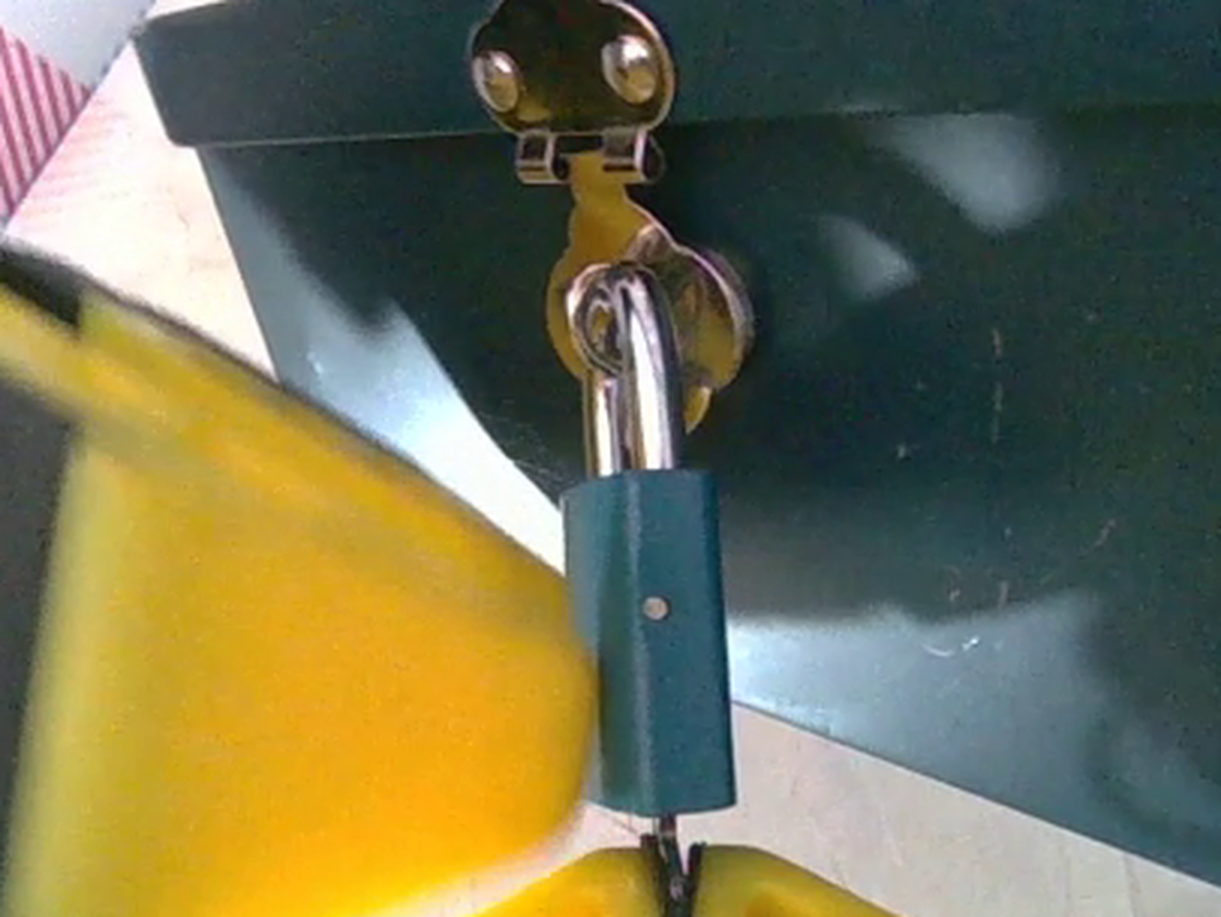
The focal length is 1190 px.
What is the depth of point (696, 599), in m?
0.088
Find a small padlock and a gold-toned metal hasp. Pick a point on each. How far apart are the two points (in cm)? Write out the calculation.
Small padlock: pixel (642, 521), depth ≈ 8.8 cm
Gold-toned metal hasp: pixel (572, 70), depth ≈ 10.5 cm
Offset across the image ≈ 4.0 cm
Depth offset = 10.5 - 8.8 = 1.7 cm
Straight-line distance = sqrt(offset across the image^2 + depth offset^2) = sqrt(4.0^2 + 1.7^2) = 4.3 cm
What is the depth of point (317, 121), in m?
0.139
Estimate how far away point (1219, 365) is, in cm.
8.1
